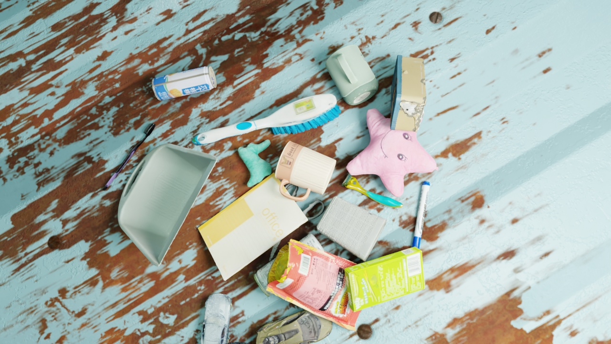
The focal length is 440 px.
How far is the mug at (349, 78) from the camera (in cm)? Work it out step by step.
Opposite edges: (339, 48), (366, 100)
Real size: about 12.4 cm
Size in the image = sqrt((366 - 339)^2 + (100 - 48)^2) = 59 px
Distance from the camera = focal length * real size / size in the image = 440 * 12.4 / 59 = 92.5 cm
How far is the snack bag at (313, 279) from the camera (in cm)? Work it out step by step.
Opposite edges: (269, 271), (359, 312)
Real size: about 19.1 cm
Size in the image = sqrt((359 - 269)^2 + (312 - 271)^2) = 99 px
Distance from the camera = focal length * real size / size in the image = 440 * 19.1 / 99 = 84.9 cm
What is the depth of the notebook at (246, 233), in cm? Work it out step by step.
Opposite edges: (214, 262), (296, 202)
Real size: about 21.2 cm
Size in the image = sqrt((296 - 214)^2 + (262 - 202)^2) = 102 px
Distance from the camera = focal length * real size / size in the image = 440 * 21.2 / 102 = 91.5 cm
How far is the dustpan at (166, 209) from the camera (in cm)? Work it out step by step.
Opposite edges: (209, 154), (150, 262)
Real size: about 24.9 cm
Size in the image = sqrt((209 - 150)^2 + (262 - 154)^2) = 123 px
Distance from the camera = focal length * real size / size in the image = 440 * 24.9 / 123 = 89.1 cm
